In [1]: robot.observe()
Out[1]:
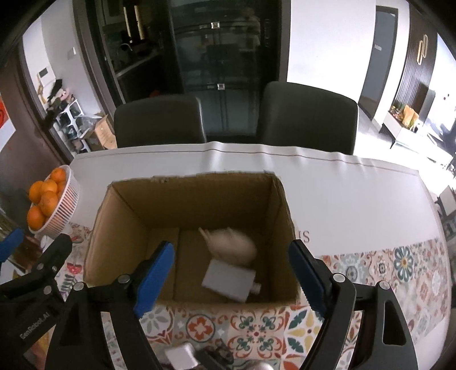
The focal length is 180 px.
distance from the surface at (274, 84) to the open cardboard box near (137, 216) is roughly 0.568 metres
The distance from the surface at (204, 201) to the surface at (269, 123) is 0.457 metres.
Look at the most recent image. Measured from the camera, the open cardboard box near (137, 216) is 0.283 metres away.
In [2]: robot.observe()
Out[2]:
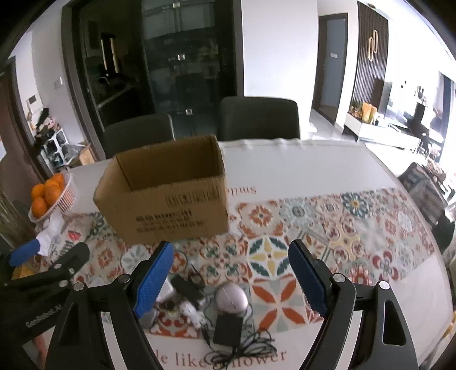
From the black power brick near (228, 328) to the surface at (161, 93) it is 1.600 metres.
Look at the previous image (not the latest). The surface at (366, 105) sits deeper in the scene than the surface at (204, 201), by 1.916 metres.
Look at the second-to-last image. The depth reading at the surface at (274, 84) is 0.500 metres.
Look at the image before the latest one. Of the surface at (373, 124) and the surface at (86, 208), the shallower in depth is the surface at (86, 208).
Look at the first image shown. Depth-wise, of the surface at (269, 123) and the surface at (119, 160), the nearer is the surface at (119, 160).
